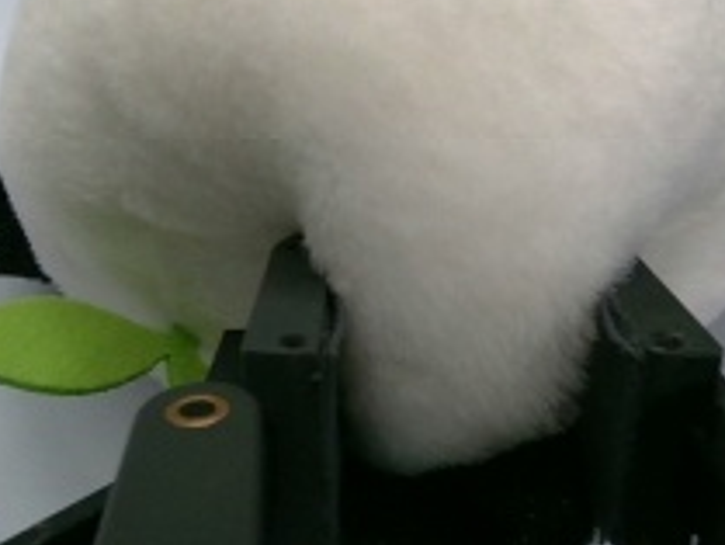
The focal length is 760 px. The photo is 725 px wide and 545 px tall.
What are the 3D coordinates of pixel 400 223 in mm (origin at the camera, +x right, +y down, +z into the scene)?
(4, -5, 80)

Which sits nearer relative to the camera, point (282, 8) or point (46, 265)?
point (282, 8)

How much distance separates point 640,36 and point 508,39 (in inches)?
0.76

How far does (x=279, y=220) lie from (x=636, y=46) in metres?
0.052

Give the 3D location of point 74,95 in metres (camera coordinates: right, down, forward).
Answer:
(-0.037, -0.023, 0.097)

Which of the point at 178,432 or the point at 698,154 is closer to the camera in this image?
the point at 178,432

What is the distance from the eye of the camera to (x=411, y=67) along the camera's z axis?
9.1 centimetres

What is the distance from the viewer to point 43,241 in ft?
0.403

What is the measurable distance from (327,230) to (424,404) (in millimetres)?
23

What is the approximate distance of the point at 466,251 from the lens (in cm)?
8.0

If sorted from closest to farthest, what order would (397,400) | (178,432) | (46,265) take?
1. (178,432)
2. (397,400)
3. (46,265)

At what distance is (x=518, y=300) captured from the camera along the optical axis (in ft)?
0.267

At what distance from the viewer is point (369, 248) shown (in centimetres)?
8.3

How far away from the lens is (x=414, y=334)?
0.084m

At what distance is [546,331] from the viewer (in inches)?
3.28

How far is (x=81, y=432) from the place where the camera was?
0.157 metres

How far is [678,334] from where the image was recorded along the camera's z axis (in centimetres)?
7.4

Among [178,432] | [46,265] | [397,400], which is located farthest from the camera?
[46,265]

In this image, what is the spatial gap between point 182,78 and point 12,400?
0.099 metres

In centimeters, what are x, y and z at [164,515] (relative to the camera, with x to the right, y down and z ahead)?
(-1.5, 1.8, 5.8)

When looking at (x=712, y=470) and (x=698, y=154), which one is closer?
(x=712, y=470)

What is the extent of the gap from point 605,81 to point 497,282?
34 millimetres

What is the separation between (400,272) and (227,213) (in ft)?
0.089
